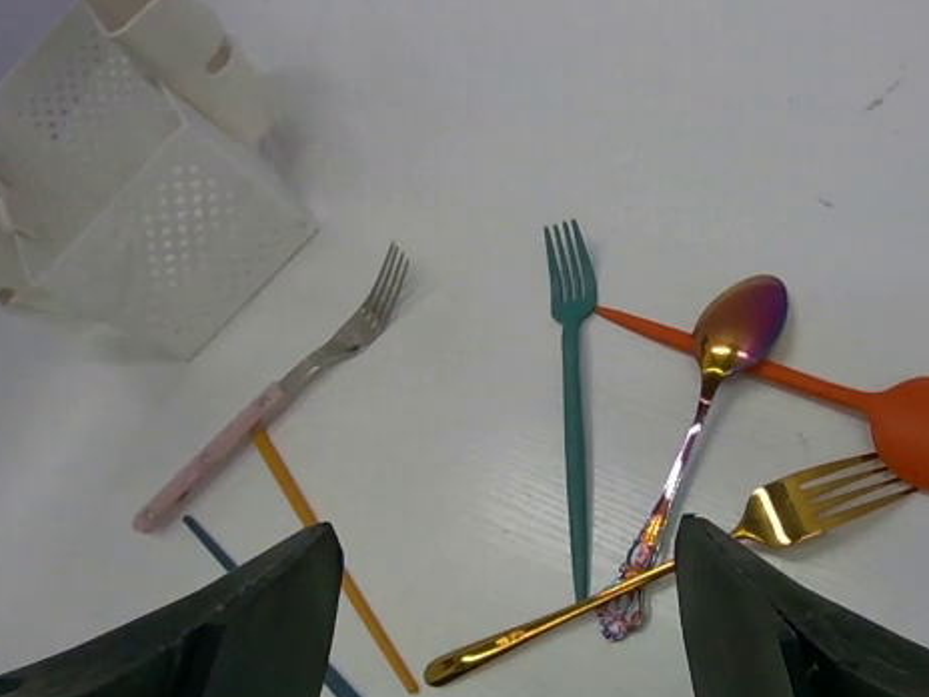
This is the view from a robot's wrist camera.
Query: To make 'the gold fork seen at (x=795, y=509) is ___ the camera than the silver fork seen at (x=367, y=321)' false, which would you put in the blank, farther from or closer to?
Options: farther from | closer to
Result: farther from
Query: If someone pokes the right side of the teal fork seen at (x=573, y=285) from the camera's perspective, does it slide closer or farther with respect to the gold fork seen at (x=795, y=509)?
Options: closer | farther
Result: farther
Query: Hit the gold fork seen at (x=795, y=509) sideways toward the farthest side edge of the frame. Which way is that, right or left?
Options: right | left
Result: left
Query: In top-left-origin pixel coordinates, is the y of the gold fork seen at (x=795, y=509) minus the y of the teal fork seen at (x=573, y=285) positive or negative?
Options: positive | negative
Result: positive
